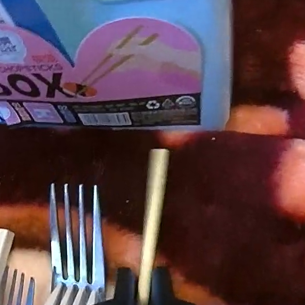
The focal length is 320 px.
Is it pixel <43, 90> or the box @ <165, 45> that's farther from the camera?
Pixel <43, 90>
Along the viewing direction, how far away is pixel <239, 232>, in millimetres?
122 millimetres
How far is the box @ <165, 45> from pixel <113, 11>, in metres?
0.024 metres
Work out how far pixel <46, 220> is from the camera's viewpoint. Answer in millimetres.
139 millimetres
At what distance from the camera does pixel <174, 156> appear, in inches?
5.8 inches
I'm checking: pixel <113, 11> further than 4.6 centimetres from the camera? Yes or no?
Yes
